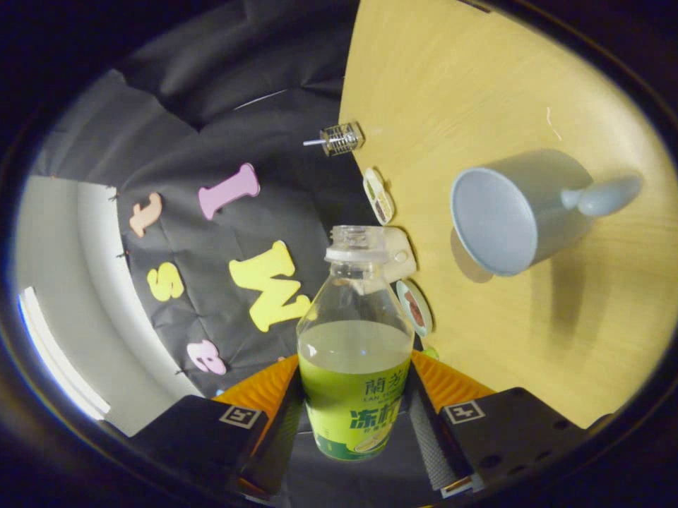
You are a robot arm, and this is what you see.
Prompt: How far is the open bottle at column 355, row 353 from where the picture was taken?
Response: Roughly 3.7 inches.

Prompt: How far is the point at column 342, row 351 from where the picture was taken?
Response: Roughly 3.8 inches.

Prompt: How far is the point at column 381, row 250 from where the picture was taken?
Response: Roughly 4.4 inches.

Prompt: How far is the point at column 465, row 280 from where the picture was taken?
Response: Roughly 15.1 inches.

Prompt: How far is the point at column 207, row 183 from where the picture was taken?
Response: Roughly 33.4 inches.

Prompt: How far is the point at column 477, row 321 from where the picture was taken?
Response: Roughly 14.7 inches.

